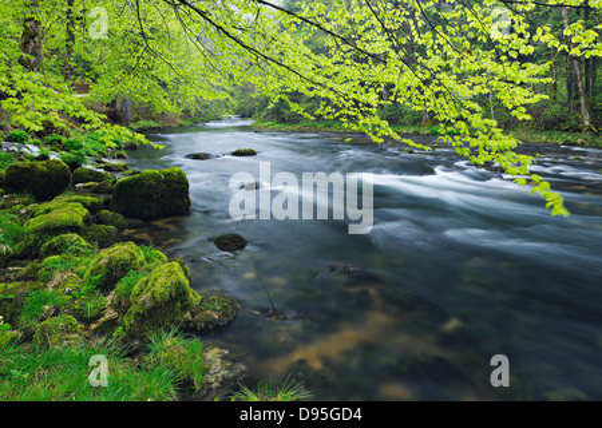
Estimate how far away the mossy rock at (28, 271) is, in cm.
433.8
